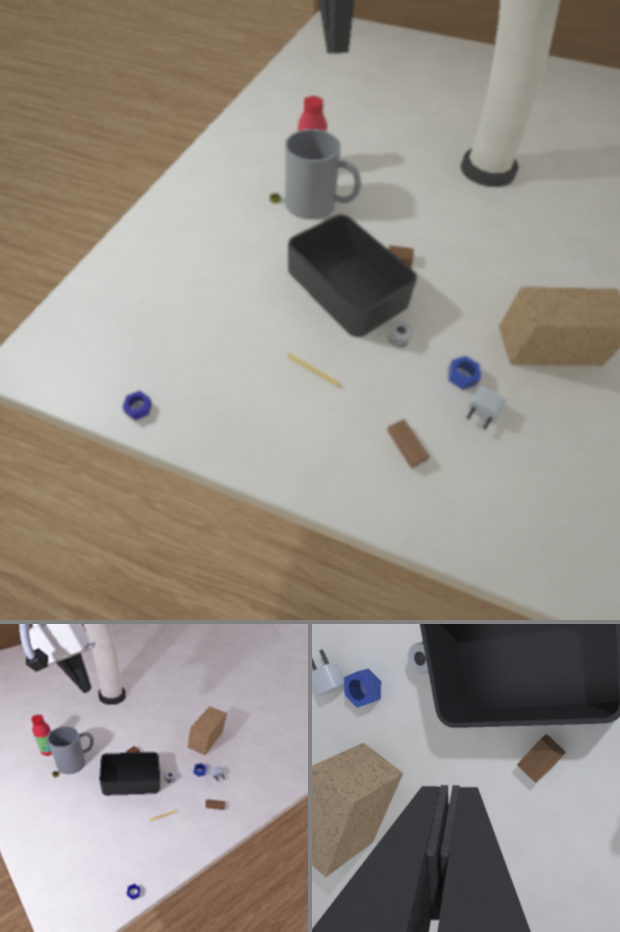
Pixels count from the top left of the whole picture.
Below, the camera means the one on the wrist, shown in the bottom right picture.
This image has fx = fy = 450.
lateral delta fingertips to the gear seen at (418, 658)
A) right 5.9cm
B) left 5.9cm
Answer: B) left 5.9cm
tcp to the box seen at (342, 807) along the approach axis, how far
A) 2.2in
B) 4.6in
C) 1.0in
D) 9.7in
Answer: D) 9.7in
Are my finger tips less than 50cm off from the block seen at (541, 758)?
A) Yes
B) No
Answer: A) Yes
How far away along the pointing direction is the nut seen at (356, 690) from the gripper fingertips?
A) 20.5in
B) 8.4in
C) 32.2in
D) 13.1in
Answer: D) 13.1in
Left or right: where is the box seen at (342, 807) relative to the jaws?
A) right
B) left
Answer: B) left
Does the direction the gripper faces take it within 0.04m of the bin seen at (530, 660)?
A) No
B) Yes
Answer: A) No
